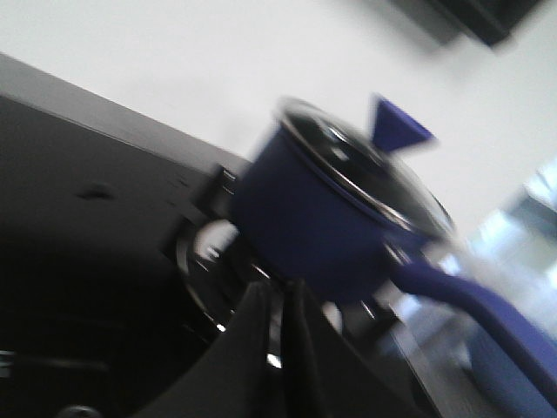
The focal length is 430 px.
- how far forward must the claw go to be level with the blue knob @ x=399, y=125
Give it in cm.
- 20.6 centimeters.
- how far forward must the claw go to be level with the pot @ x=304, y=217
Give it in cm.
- 15.4 centimeters.
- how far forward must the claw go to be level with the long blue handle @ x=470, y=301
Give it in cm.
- 9.3 centimeters.
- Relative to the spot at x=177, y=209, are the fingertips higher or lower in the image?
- Lower.
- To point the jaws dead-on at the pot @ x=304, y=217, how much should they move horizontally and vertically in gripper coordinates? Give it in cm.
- 1.9 centimeters to the right / 4.0 centimeters down.
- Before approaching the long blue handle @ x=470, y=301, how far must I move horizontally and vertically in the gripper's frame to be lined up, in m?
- 0.102 meters to the right / 0.061 meters down.
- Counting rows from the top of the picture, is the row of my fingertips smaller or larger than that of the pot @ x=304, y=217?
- Larger.
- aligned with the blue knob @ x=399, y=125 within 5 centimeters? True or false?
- False.
